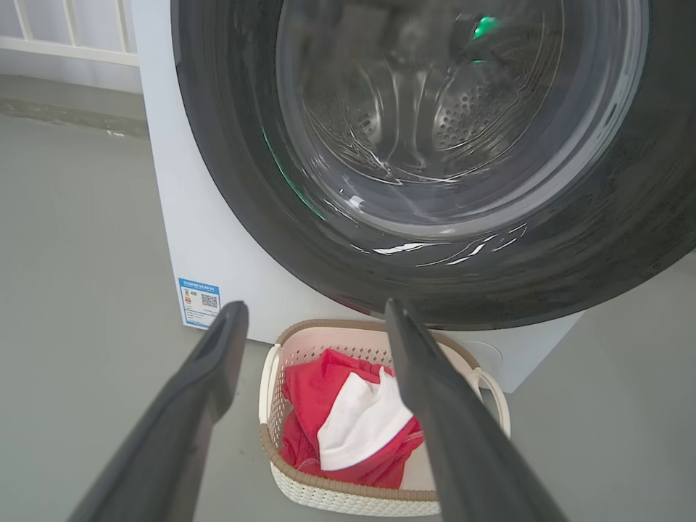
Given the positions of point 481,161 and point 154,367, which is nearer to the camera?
point 481,161

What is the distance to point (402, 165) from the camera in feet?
1.38

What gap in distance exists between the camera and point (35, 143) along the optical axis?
1018 millimetres

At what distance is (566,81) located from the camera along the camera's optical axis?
13.29 inches

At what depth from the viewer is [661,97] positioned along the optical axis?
0.963 ft

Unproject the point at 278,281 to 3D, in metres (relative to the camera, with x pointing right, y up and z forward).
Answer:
(-0.100, -0.030, 0.504)

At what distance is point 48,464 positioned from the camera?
407mm

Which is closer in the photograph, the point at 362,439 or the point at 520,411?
the point at 362,439

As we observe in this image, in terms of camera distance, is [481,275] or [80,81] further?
[80,81]

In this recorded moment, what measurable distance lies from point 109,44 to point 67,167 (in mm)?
407

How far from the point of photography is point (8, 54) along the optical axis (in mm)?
1052

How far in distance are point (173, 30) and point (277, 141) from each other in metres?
0.14

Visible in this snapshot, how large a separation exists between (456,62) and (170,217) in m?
0.39

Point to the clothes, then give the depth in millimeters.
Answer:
(352, 417), 413 millimeters

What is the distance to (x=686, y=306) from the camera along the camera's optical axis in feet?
3.05

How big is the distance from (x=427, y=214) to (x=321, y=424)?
278 mm

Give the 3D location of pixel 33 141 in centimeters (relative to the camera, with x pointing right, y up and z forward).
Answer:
(-102.2, 39.2, 102.8)

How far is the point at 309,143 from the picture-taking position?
397mm
